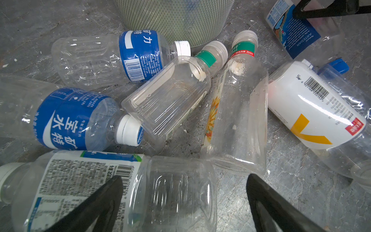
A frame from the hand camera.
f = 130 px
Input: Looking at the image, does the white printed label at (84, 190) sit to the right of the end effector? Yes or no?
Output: no
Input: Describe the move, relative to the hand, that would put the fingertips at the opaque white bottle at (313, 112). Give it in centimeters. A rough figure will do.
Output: right 15 cm, up 2 cm and forward 7 cm
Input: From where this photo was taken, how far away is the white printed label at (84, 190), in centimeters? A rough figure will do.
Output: 10 cm
